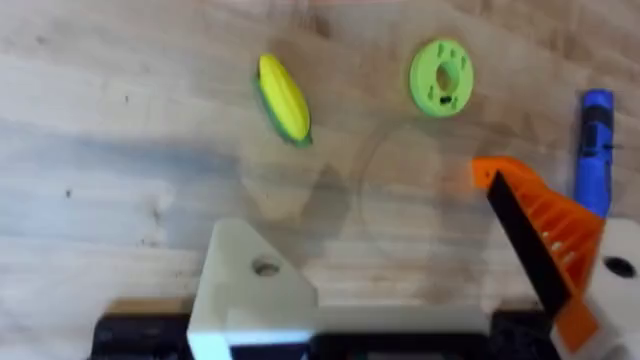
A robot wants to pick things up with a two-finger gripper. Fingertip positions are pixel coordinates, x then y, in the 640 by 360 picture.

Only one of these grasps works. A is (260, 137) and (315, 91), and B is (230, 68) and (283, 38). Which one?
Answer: A

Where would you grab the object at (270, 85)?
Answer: [[259, 112], [304, 94]]

